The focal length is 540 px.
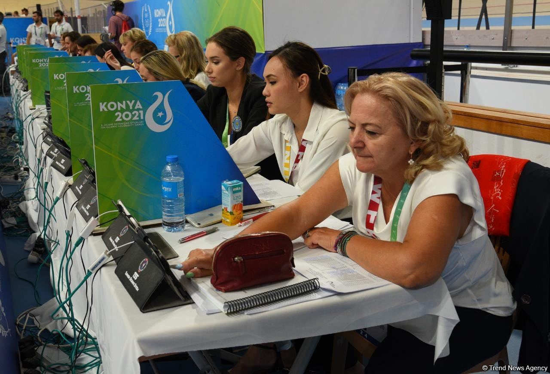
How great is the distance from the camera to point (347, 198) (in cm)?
162

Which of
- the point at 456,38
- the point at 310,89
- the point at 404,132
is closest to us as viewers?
the point at 404,132

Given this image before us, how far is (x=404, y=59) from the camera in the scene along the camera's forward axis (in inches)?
193

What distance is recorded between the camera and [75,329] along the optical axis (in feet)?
6.75

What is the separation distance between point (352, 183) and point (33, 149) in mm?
2724

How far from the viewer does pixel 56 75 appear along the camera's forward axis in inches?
111

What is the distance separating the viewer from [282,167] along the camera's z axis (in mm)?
2334

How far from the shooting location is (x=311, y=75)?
7.33ft

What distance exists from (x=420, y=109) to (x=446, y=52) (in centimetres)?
162

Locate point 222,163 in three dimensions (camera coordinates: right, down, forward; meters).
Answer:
(-0.17, -0.08, 1.74)

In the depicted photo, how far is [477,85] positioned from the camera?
23.0ft

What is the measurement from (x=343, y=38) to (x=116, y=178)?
11.7 ft

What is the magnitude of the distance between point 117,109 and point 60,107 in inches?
56.8

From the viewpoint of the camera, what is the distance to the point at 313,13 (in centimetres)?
455

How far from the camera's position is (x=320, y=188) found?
1631 millimetres

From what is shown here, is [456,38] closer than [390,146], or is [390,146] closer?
[390,146]

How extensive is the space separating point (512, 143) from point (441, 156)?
4.40ft

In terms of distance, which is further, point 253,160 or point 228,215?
point 253,160

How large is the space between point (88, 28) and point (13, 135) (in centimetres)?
1142

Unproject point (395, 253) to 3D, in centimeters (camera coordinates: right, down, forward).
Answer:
(29, 16, 128)

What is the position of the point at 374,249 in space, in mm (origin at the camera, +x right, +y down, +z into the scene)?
(249, 157, 1341)

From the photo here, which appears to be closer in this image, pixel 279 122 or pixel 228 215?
pixel 228 215

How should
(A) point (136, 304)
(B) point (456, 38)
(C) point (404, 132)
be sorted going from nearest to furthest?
(A) point (136, 304) → (C) point (404, 132) → (B) point (456, 38)
